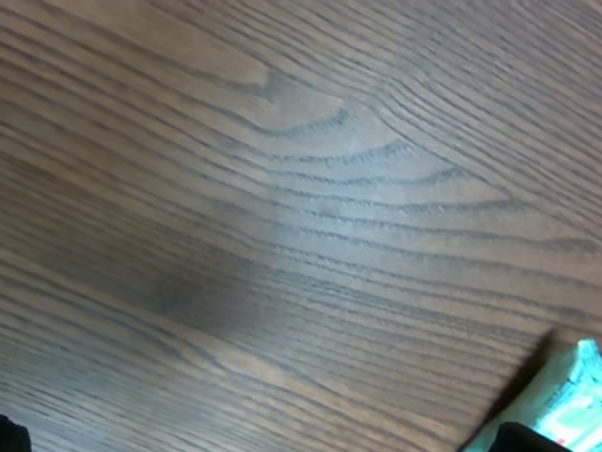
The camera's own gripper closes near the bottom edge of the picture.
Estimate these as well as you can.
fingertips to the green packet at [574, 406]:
20.9 cm
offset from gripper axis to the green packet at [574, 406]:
15.4 cm to the right, 8.8 cm down
